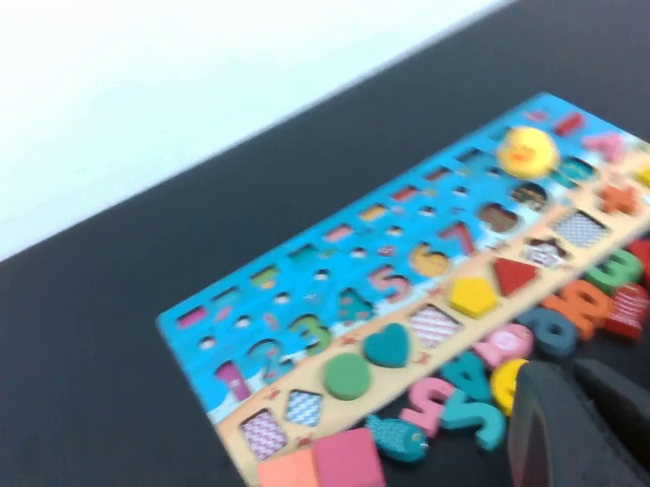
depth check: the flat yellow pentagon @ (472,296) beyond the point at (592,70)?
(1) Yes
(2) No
(2)
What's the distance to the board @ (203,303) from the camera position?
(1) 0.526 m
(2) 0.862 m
(1)
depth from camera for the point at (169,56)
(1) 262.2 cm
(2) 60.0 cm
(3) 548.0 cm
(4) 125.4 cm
(2)
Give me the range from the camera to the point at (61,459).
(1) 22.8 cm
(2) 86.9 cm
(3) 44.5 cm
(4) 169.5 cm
(3)
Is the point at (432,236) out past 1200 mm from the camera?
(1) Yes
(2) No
(2)
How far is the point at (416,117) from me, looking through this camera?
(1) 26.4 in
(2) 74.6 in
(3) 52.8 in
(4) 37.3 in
(1)
